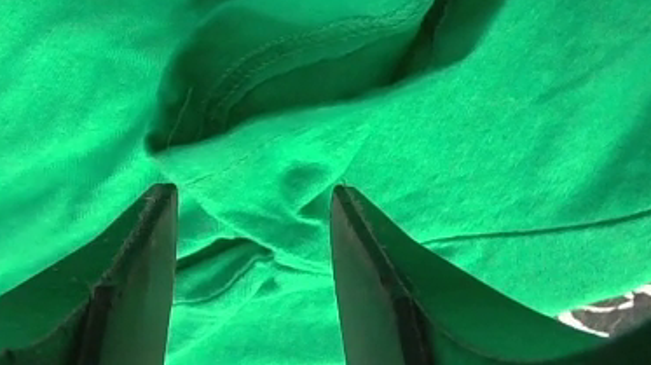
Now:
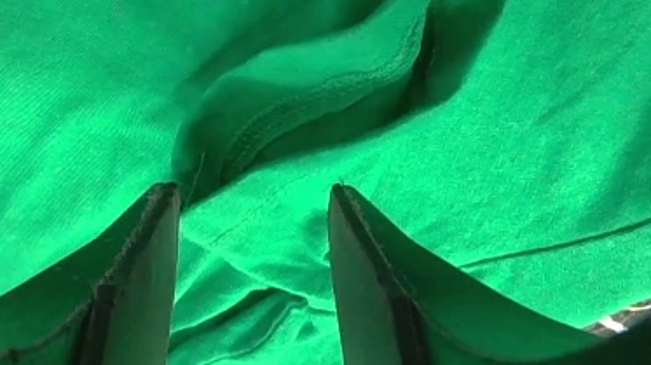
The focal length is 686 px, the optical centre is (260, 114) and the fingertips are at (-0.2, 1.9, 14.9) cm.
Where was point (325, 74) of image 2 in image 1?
[329, 15]
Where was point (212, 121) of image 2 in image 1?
[203, 54]
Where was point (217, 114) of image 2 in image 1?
[210, 47]
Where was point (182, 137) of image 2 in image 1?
[171, 67]
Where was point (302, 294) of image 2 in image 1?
[270, 247]
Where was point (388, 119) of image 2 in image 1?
[388, 79]
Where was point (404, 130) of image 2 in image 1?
[401, 92]
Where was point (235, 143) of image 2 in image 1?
[224, 80]
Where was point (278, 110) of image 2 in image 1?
[274, 50]
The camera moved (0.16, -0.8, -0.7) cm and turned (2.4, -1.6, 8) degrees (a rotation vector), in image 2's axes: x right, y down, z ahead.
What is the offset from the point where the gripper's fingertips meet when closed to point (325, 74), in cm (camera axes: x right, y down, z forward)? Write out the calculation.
Match in image 1: (329, 15)
Lens distortion: small
Corrected for the turn = (329, 15) rotated by (-2.4, 1.6, -8) degrees = (335, 34)
Parallax in y = 34 - 74 = -40 px
Pixels from centre = 34 - 114 = -80 px
Depth = (focal length * move down - pixels from centre * move ahead) / parallax = (686 * (-0.8) - (-80) * (-0.7)) / (-40) = (-548.8 - 56) / (-40) = -604.8 / (-40) = 15.1 cm
Right of the camera = (x - centre x) * depth / focal length = (325 - 260) * 15.1 / 686 = 1.4 cm
Down from the camera = (y - centre y) * depth / focal length = (74 - 114) * 15.1 / 686 = -0.9 cm
Offset = (right, down, depth) - fingertips = (1.4, -0.9, 15.1) - (-0.2, 1.9, 14.9) = (1.6, -2.8, 0.2) cm
Between the fingers? no
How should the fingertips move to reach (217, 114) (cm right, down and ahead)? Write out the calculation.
Match in image 1: (210, 47)
Lens distortion: small
Corrected for the turn = (210, 47) rotated by (-2.4, 1.6, -8) degrees = (222, 82)
Parallax in y = 82 - 114 = -32 px
Pixels from centre = 82 - 114 = -32 px
Depth = (focal length * move down - pixels from centre * move ahead) / parallax = (686 * (-0.8) - (-32) * (-0.7)) / (-32) = (-548.8 - 22.4) / (-32) = -571.2 / (-32) = 17.9 cm
Right of the camera = (x - centre x) * depth / focal length = (217 - 260) * 17.9 / 686 = -1.1 cm
Down from the camera = (y - centre y) * depth / focal length = (114 - 114) * 17.9 / 686 = 0.0 cm
Offset = (right, down, depth) - fingertips = (-1.1, 0.0, 17.9) - (-0.2, 1.9, 14.9) = (-0.9, -1.9, 3.0) cm
Between the fingers? no
